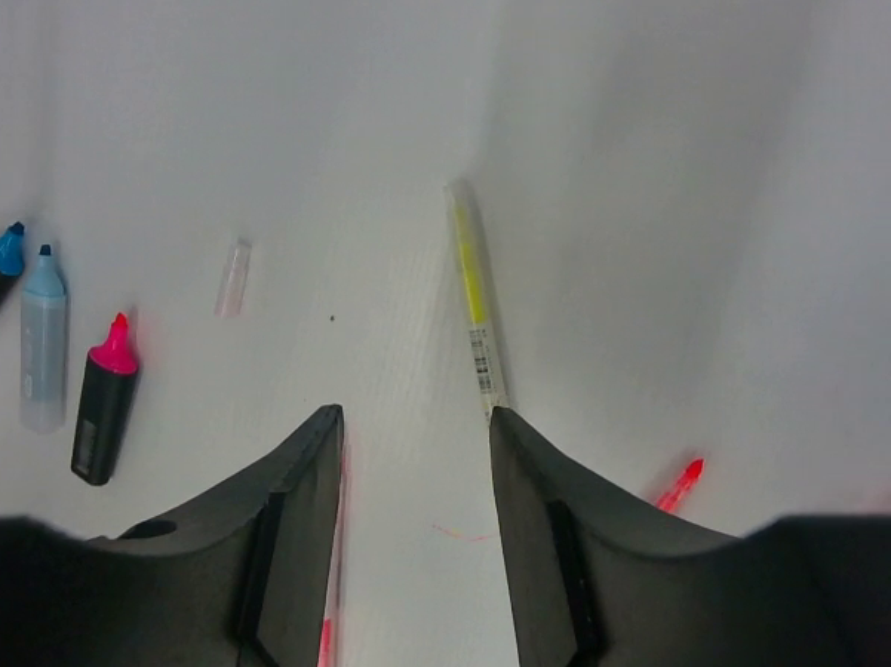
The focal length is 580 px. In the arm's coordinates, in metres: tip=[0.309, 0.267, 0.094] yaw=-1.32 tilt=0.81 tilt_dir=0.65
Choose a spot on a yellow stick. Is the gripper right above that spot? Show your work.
Yellow stick: pixel (472, 300)
Going straight down, the gripper lands at: (496, 369)
Error right in the image ≈ -0.010 m
Error up in the image ≈ 0.026 m
Image right, in the arm's axes = (cos(yaw), sin(yaw)) = (cos(-1.32), sin(-1.32)) = (0.248, -0.969)
Image up, in the arm's axes = (-sin(yaw), cos(yaw)) = (0.969, 0.248)
Move = error right × image right + error up × image up = -0.010 × (0.248, -0.969) + 0.026 × (0.969, 0.248) = (0.023, 0.016) m
Goal = tip + move = (0.309, 0.267) + (0.023, 0.016) = (0.332, 0.283) m
Length of the move = √(0.023² + 0.016²) = 0.028 m
Lined up (within 0.02 m)? 0.028 ≥ 0.02, so no
